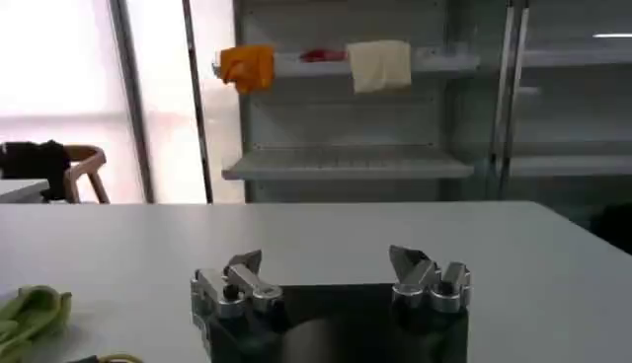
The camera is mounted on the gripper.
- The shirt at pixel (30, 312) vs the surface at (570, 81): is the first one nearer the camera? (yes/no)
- yes
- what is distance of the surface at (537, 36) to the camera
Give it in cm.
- Roughly 131.1 centimeters.
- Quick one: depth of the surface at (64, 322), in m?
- Depth: 0.318 meters.
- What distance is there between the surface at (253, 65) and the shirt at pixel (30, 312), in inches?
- Best guess: 37.1 inches.
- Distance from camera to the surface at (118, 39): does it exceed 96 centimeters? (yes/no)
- yes
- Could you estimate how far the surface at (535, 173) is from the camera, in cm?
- Around 113.1 centimeters.
